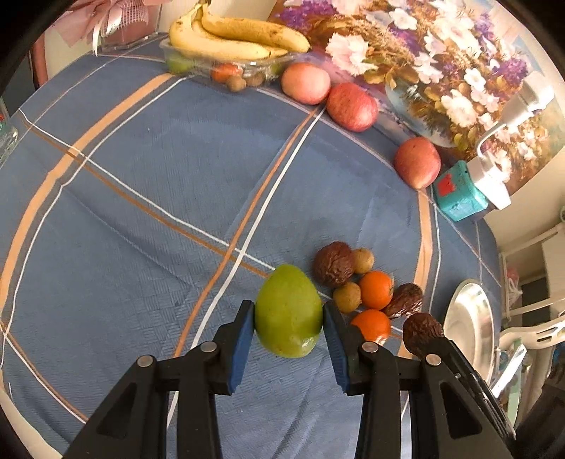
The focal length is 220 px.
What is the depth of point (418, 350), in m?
0.137
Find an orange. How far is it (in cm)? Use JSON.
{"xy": [377, 286], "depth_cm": 17.0}
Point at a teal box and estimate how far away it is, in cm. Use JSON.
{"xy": [459, 200], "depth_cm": 26.2}
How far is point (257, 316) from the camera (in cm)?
11.0
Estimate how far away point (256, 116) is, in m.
0.218
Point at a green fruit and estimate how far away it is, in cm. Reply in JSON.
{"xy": [289, 303], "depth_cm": 10.6}
